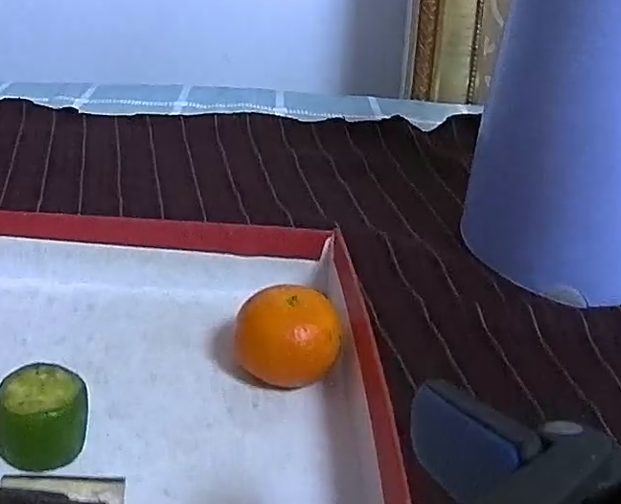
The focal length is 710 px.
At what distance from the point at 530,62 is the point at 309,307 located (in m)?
0.183

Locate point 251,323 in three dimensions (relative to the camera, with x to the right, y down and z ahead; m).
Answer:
(-0.022, 0.027, 0.270)

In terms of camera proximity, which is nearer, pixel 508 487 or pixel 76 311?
pixel 508 487

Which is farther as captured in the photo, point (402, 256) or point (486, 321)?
point (402, 256)

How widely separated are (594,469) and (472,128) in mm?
520

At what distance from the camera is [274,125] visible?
555mm

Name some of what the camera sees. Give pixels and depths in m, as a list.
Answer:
- green chunk (41, 416): 0.209 m
- red-rimmed tray (370, 369): 0.247 m

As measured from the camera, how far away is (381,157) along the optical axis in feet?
1.698

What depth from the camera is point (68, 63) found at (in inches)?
34.96

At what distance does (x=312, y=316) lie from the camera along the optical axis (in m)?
0.269

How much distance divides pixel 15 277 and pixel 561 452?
29.1 cm

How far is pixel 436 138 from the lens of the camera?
55.4 cm

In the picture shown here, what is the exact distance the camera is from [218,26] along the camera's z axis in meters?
0.859

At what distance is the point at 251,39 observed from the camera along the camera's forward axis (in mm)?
864

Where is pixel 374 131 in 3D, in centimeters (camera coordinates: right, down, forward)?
(5.1, -9.4, 55.8)

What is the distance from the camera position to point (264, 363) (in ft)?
0.871

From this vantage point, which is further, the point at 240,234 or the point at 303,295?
the point at 240,234

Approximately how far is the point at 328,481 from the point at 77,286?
0.157 metres
